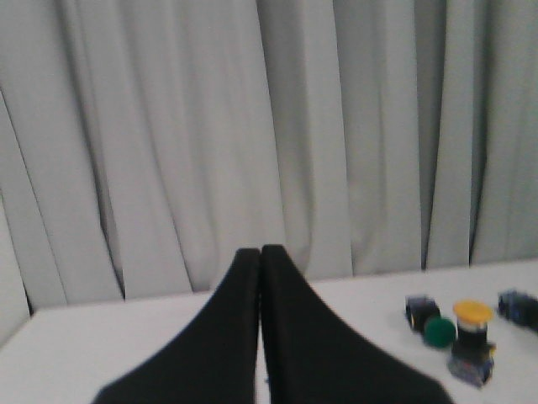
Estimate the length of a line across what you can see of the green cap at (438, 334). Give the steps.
True span: about 3.7 cm
Edge pixels: (435, 348), (443, 317)
Span in pixels = sqrt((443 - 435)^2 + (348 - 317)^2) = 32 px
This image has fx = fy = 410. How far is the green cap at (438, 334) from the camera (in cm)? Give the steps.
Depth = focal length * true span / span in pixels = 410 * 3.7 / 32 = 47.4 cm
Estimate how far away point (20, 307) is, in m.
0.654
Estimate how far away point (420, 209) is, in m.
0.674
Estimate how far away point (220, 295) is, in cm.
9.4
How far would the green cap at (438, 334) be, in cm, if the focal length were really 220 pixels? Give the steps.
Depth = focal length * true span / span in pixels = 220 * 3.7 / 32 = 25.4 cm
